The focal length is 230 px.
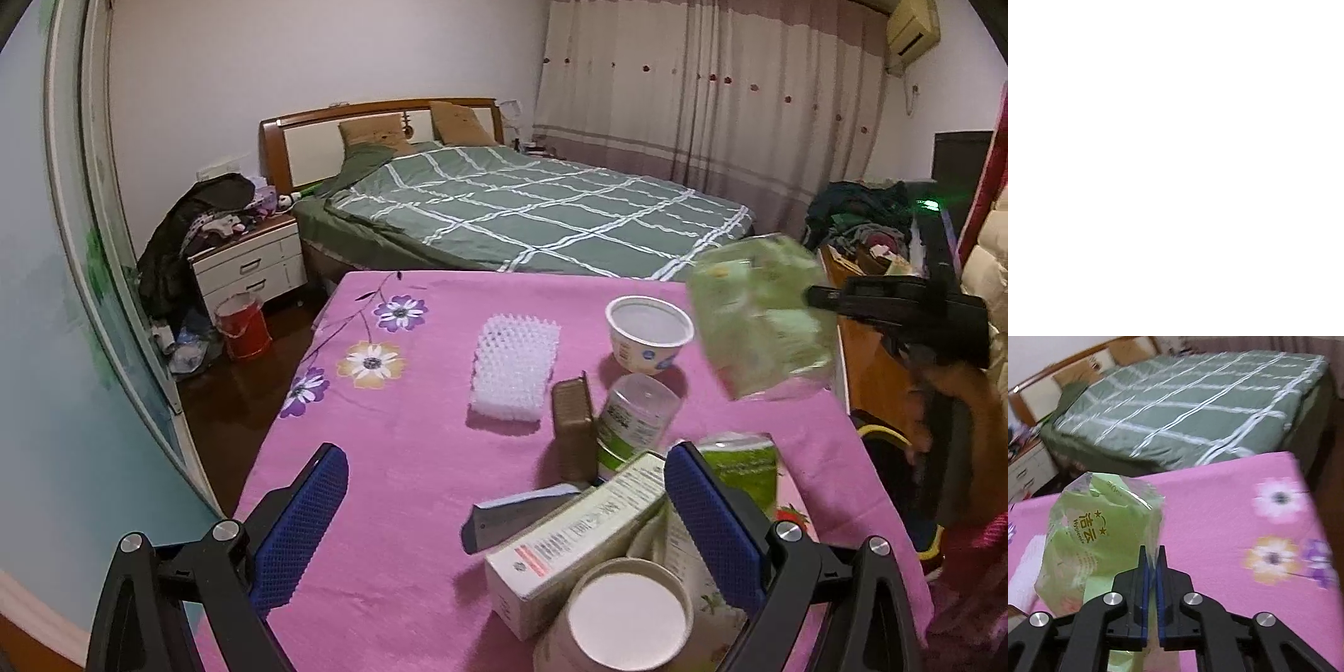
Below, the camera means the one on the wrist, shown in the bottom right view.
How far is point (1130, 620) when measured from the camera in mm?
73

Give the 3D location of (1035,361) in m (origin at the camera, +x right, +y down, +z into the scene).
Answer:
(-1.346, -1.410, 1.653)

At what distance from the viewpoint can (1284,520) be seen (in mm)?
269

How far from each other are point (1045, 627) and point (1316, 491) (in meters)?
1.541

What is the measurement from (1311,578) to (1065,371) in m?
2.447

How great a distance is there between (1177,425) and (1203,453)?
291mm

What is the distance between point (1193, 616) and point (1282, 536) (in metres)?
0.218

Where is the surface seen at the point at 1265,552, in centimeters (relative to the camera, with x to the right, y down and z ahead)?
(10.4, 5.6, 25.2)

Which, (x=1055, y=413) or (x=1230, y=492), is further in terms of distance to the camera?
(x=1055, y=413)

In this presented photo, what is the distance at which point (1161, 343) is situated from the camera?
2.582 meters

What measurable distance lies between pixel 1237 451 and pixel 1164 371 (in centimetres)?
164.5

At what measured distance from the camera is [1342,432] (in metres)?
1.608

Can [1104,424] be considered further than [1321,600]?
Yes

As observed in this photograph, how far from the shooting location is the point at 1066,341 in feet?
5.850

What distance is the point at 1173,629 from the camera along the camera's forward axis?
0.070 m

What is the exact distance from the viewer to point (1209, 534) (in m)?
0.288

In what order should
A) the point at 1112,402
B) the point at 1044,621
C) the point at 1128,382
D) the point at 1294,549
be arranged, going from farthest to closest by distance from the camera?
the point at 1128,382 > the point at 1112,402 > the point at 1294,549 > the point at 1044,621

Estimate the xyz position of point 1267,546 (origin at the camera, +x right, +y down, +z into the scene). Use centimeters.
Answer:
(10.8, 5.0, 25.6)

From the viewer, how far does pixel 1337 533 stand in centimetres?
103.5

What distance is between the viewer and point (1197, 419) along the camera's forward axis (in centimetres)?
93.2

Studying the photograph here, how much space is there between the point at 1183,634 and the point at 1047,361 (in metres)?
2.567

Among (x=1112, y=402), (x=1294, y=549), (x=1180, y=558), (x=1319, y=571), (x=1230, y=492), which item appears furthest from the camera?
(x=1112, y=402)

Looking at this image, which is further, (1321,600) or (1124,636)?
(1321,600)
